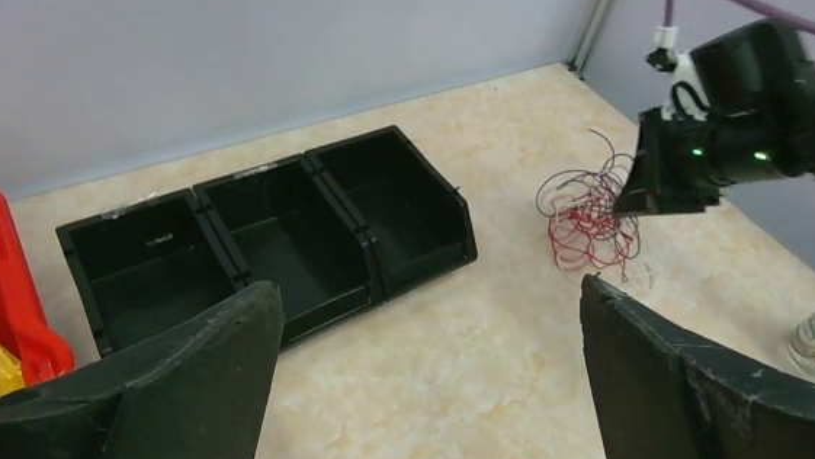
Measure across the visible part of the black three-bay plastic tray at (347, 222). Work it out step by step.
Real span ~ 35.9 cm
Edges: (88, 313), (461, 197)
Apparent span = sqrt((461 - 88)**2 + (313 - 197)**2) = 391 px
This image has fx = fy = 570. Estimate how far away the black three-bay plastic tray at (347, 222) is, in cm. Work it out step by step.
Distance = focal length * real span / apparent span = 570 * 35.9 / 391 = 52.3 cm
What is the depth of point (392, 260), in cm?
62.9
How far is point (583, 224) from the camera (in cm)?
72.2
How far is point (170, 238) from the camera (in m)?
0.56
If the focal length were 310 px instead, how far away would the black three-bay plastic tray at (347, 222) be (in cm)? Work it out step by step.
Distance = focal length * real span / apparent span = 310 * 35.9 / 391 = 28.5 cm
